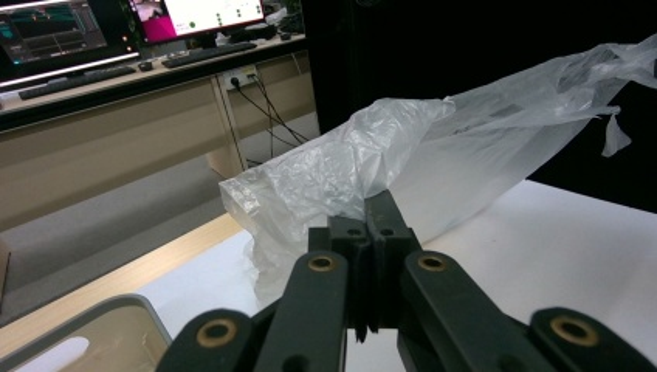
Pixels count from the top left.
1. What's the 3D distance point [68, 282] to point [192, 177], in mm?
Approximately 958 mm.
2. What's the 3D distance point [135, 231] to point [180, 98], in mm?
Approximately 798 mm.
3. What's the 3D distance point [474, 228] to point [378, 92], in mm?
Approximately 1167 mm.
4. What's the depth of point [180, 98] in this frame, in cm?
That's 154.7 cm.
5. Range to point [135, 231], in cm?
It's 182.2 cm away.
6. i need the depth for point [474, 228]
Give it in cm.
It's about 44.1 cm away.
